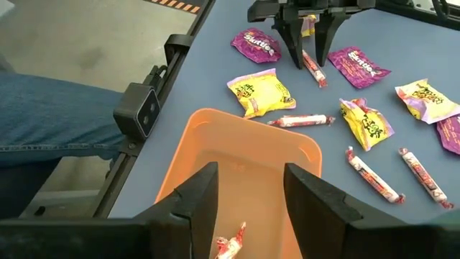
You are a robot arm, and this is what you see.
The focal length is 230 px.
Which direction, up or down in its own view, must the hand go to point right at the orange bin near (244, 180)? Down.
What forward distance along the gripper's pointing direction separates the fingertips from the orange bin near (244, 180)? 0.126 metres.
